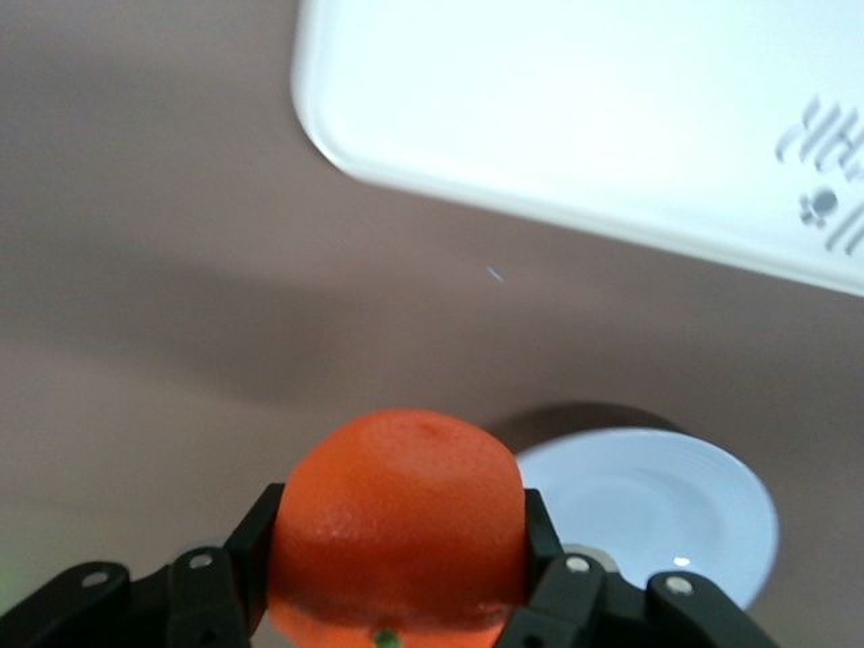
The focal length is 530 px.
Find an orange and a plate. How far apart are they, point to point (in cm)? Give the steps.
Orange: pixel (400, 529), depth: about 12.2 cm
Plate: pixel (662, 500), depth: about 32.0 cm
Gap across the image: about 15.9 cm
Depth gap = 32.0 - 12.2 = 19.8 cm
Total distance = sqrt(gap across the image^2 + depth gap^2) = sqrt(15.9^2 + 19.8^2) = 25.4 cm
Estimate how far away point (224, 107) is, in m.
0.240
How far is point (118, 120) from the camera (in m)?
0.240
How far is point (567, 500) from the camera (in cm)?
31.5
